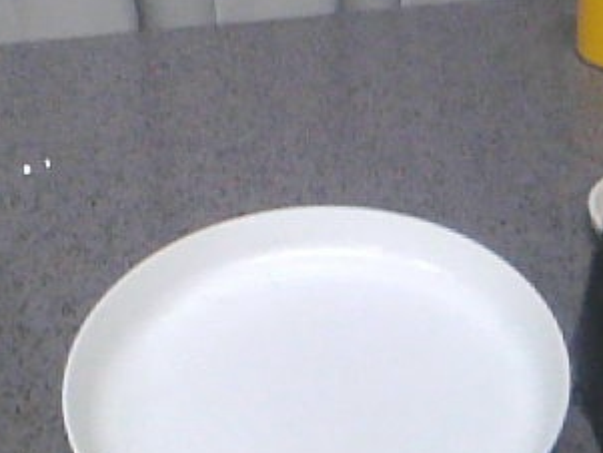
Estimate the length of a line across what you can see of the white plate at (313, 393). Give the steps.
Physical size: about 18.2 cm
Edges: (63, 394), (567, 394)
Size in the image = 567 - 63 = 504 px
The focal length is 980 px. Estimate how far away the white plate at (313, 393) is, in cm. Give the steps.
Depth = focal length * physical size / size in the image = 980 * 18.2 / 504 = 35.4 cm
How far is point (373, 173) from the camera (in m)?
0.517
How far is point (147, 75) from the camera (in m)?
0.644
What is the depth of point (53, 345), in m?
0.420
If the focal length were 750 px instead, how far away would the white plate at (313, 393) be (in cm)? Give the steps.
Depth = focal length * physical size / size in the image = 750 * 18.2 / 504 = 27.1 cm
